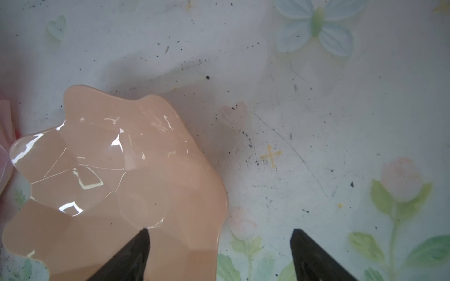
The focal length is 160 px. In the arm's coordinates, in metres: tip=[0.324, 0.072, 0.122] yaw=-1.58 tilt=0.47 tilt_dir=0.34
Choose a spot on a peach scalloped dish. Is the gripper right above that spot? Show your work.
Peach scalloped dish: pixel (122, 170)
Spot straight below the gripper: (233, 188)
Offset right in the image ≈ -0.153 m
Offset up in the image ≈ 0.021 m
Image right, in the arm's axes = (cos(yaw), sin(yaw)) = (cos(-1.58), sin(-1.58)) = (-0.009, -1.000)
Image up, in the arm's axes = (-sin(yaw), cos(yaw)) = (1.000, -0.009)
Move = offset right × image right + offset up × image up = -0.153 × (-0.009, -1.000) + 0.021 × (1.000, -0.009) = (0.022, 0.153) m
Goal = tip + move = (0.324, 0.072) + (0.022, 0.153) = (0.346, 0.225) m
Distance to move = √(0.022² + 0.153²) = 0.155 m
Lined up (within 0.02 m)? 0.155 ≥ 0.02, so no
